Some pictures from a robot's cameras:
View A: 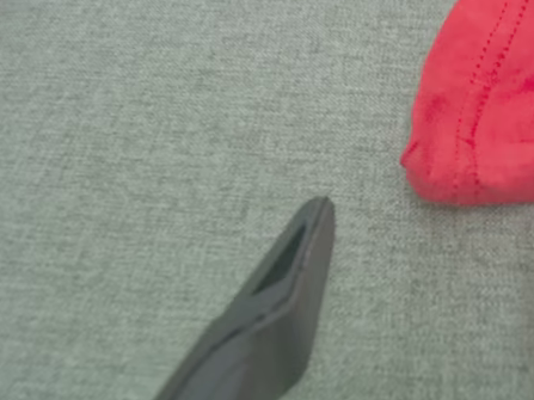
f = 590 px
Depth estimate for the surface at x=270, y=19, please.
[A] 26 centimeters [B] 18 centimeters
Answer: B
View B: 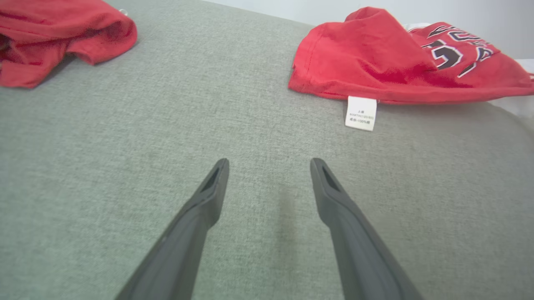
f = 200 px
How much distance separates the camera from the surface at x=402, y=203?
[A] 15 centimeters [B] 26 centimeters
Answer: A
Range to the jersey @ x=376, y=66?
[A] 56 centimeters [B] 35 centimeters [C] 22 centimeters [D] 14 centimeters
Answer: C
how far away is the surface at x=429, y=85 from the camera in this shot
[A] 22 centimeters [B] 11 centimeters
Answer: A
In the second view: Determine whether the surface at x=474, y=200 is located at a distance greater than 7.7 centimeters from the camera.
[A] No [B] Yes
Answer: B
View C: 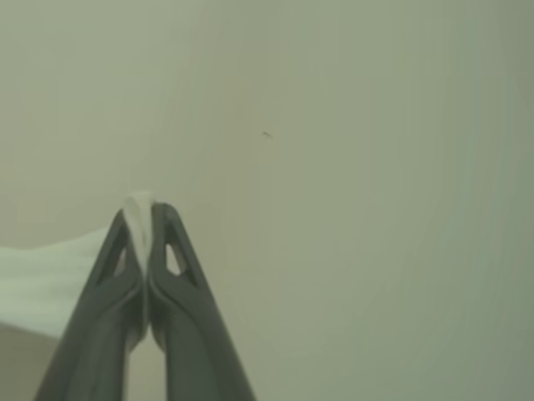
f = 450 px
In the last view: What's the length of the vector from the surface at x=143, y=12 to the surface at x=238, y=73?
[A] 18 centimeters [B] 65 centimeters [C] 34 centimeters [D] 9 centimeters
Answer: D
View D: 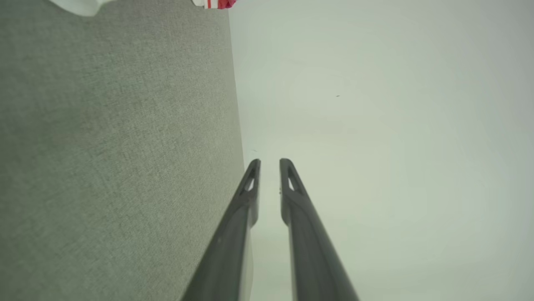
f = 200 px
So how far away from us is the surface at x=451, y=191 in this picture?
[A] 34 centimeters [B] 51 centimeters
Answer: B
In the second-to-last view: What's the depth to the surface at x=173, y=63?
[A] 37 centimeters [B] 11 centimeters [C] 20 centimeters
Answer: A
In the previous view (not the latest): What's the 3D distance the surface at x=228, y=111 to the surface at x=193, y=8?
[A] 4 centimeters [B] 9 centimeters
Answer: B
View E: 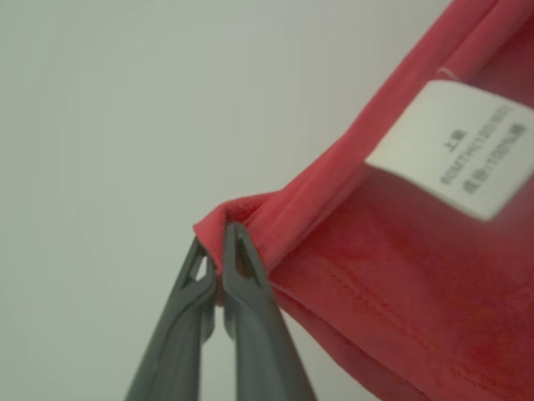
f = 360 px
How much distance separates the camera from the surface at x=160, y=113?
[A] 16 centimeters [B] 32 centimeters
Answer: B
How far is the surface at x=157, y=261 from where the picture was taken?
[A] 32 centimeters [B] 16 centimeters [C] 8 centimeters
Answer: A
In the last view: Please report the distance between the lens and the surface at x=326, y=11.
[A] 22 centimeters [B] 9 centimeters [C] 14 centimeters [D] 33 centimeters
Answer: D
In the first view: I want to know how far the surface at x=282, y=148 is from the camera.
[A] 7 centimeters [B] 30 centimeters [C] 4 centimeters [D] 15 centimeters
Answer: D
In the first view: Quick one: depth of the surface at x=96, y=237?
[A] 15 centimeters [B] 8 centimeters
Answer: A
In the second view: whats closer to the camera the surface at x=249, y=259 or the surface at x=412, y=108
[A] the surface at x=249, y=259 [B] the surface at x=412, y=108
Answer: A
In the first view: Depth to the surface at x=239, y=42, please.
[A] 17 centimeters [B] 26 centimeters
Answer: A
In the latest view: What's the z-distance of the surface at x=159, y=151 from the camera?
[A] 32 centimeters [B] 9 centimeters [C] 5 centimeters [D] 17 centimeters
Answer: A
